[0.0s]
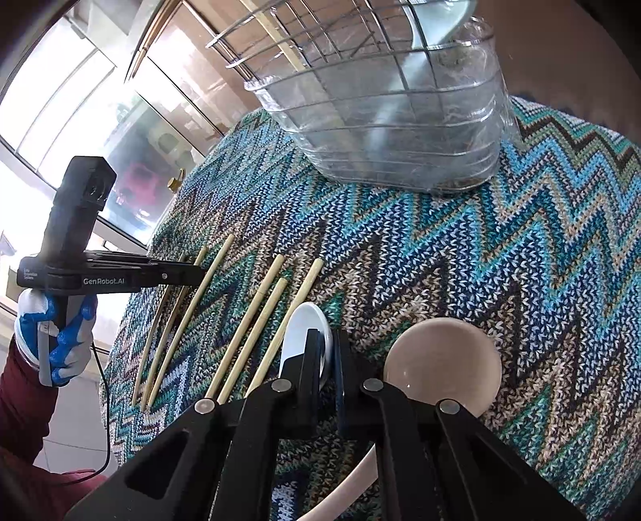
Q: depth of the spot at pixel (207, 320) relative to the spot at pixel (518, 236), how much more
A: 7.4 centimeters
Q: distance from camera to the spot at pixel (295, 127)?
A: 12.9 centimeters
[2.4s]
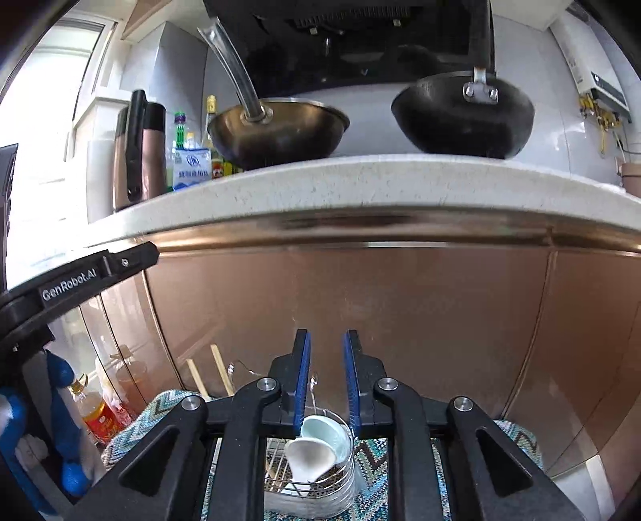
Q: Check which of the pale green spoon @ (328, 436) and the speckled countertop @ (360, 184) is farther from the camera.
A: the speckled countertop
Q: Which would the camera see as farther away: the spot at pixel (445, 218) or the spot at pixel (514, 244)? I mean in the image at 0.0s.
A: the spot at pixel (445, 218)
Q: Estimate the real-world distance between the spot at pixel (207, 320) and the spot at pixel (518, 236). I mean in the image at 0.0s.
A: 21.3 centimeters
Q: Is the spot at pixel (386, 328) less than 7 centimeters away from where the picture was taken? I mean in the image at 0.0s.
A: no
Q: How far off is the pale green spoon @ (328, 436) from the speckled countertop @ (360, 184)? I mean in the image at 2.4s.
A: 21.3 centimeters
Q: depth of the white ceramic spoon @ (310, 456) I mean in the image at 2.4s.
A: 13.9 centimeters
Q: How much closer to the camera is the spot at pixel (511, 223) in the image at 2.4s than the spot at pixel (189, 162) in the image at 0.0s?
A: 73.0 centimeters
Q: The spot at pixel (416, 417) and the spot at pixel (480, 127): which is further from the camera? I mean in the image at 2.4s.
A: the spot at pixel (480, 127)
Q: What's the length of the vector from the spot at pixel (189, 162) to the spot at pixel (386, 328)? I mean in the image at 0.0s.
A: 116.6 centimeters
